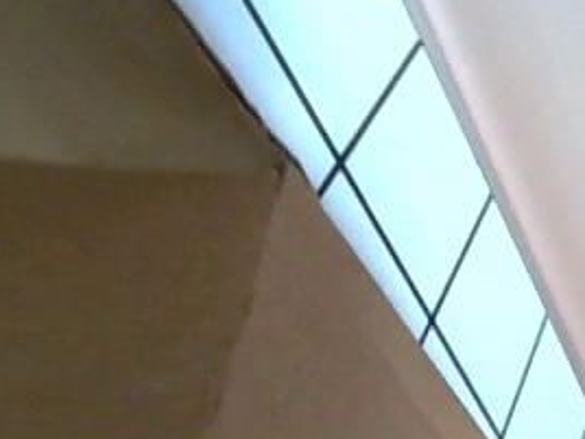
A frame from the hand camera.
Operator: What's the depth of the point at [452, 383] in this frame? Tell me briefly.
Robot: Measured from the camera, the point at [452, 383] is 435 mm away.
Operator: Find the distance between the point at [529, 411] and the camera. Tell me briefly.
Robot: The point at [529, 411] appears at a camera distance of 499 mm.
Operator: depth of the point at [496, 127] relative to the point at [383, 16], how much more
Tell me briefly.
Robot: The difference in camera distance, the point at [496, 127] minus the point at [383, 16], is 74 mm.
